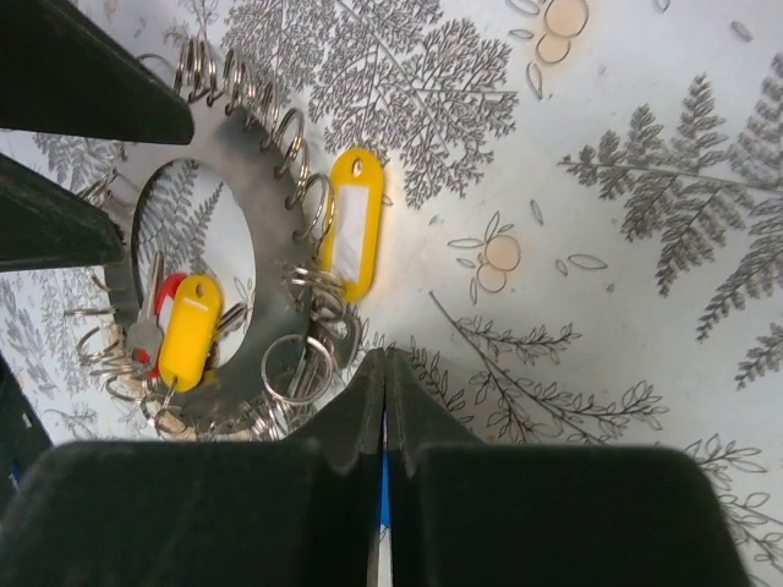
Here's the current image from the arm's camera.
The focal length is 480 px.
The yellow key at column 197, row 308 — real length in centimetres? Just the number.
4.9
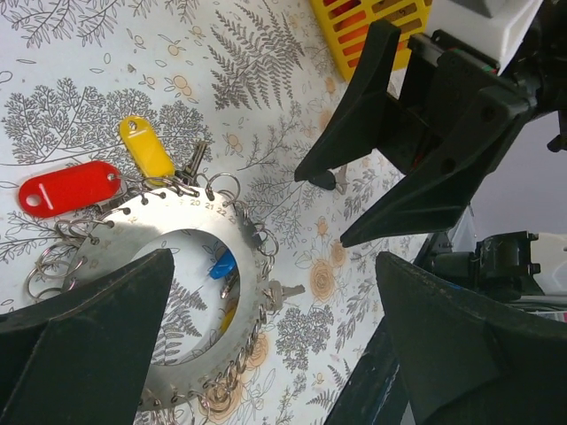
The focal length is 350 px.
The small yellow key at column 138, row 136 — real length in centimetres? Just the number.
4.3
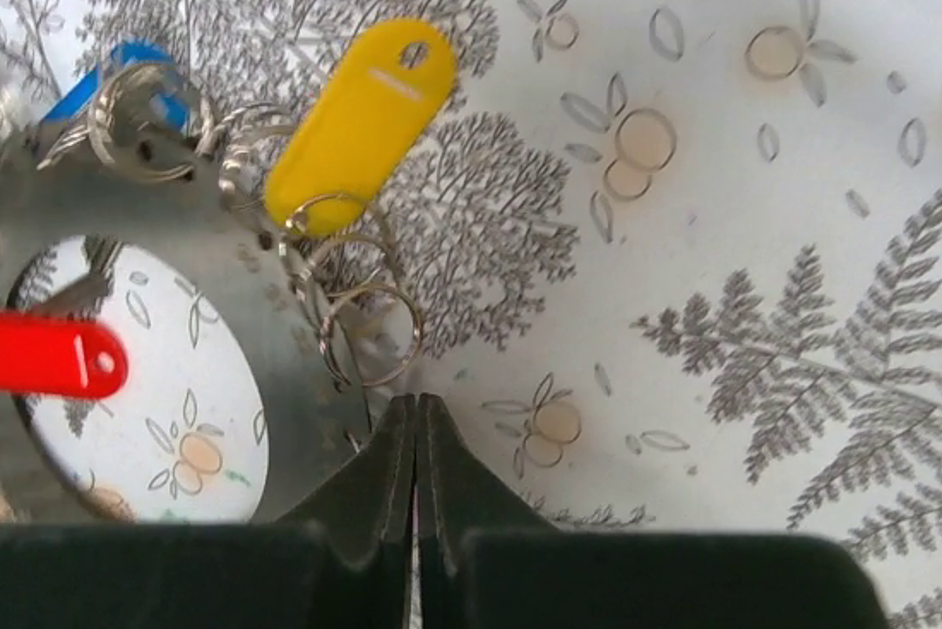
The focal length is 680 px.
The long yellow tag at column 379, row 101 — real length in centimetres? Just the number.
3.9
